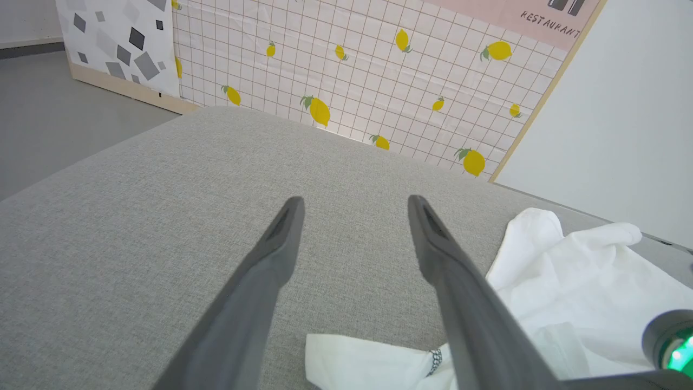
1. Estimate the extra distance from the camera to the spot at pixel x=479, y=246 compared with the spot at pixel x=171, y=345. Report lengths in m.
0.148
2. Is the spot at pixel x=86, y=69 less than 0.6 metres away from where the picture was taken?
nope
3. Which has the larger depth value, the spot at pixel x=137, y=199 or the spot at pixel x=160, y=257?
spot at pixel x=137, y=199
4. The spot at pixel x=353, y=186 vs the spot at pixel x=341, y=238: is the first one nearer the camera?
nope
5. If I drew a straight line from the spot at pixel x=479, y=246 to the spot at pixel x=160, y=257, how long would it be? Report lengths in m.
0.330
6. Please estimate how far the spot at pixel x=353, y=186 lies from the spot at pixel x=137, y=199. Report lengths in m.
0.240
